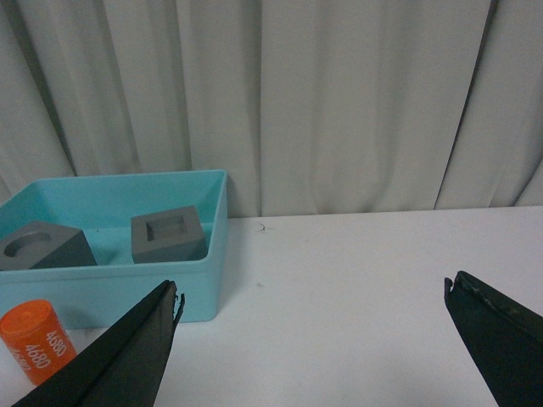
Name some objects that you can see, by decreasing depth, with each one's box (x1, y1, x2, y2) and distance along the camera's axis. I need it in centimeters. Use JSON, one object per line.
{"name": "dark gray block", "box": [132, 206, 207, 263], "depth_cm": 44.6}
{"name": "dark gray block", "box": [0, 221, 97, 270], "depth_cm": 44.3}
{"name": "orange cylinder", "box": [0, 299, 76, 386], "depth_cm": 31.2}

